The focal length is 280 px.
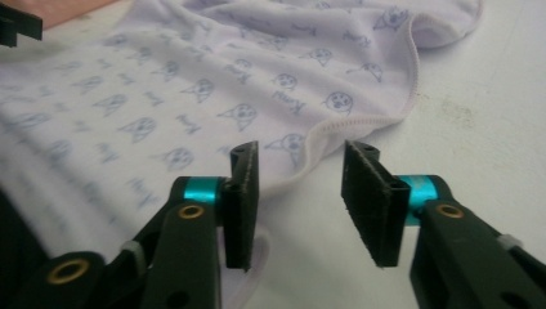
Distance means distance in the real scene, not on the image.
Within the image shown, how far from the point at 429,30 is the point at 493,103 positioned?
80 millimetres

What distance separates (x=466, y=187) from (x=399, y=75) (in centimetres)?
11.1

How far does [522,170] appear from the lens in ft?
0.52

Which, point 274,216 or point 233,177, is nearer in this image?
point 233,177

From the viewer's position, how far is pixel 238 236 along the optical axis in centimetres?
7.4

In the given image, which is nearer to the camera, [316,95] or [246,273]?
[246,273]

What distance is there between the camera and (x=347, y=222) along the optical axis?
0.15m

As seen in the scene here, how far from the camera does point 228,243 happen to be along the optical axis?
75mm

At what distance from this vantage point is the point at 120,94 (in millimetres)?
253

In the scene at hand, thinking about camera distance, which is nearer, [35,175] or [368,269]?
[368,269]

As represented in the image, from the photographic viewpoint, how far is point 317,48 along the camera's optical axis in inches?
10.67

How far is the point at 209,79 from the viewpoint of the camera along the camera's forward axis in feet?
0.80

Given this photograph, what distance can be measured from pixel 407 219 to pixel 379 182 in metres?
0.01

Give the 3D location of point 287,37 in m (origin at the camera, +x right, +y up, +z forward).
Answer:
(0.016, 0.120, 0.289)

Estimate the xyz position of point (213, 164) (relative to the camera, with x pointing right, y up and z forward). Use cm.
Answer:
(-3.9, -0.7, 18.1)

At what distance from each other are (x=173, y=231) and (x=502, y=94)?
0.794 feet

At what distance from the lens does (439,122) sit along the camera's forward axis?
0.19 metres

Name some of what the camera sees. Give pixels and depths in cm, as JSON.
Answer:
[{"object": "hem", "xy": [361, 122], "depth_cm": 17.9}]
